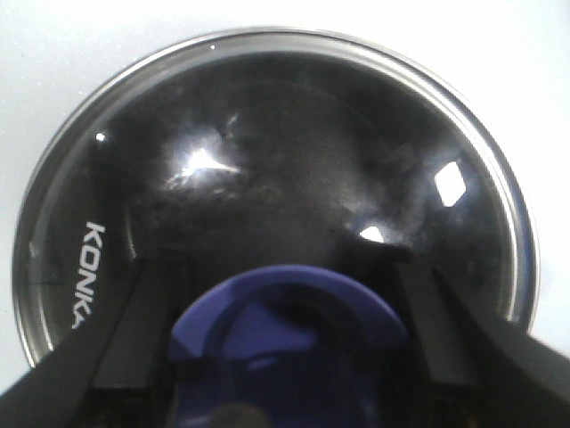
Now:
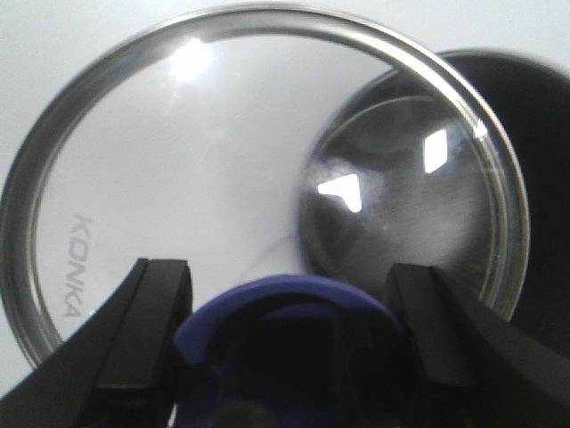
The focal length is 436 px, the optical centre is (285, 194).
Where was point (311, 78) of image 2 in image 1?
[91, 78]
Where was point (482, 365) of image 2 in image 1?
on the gripper
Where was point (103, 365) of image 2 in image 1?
on the gripper
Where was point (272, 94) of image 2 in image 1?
[47, 109]
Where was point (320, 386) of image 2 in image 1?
moved
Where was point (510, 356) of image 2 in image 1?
on the gripper
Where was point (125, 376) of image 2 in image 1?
on the gripper
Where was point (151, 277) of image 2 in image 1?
on the gripper
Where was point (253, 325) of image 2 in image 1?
moved
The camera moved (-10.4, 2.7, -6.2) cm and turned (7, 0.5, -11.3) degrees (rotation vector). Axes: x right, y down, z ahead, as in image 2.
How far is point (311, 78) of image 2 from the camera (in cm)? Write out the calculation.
Match in image 1: (91, 78)
Lens distortion: small
Corrected for the turn = (91, 78) rotated by (-7, -0.5, 11.3) degrees = (113, 98)
Parallax in x = 113 − 311 = -198 px
Pixels from centre = 113 − 285 = -172 px
Depth = (focal length × move right − pixels from centre × move ahead) / parallax = (436 × (-10.4) − (-172) × (-6.2)) / (-198) = (-4534.4 − 1066.4) / (-198) = -5600.8 / (-198) = 28.3 cm
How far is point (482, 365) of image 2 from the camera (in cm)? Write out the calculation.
Match in image 1: it moves with the camera, so can't triangulate
Depth ≈ 8.1 cm
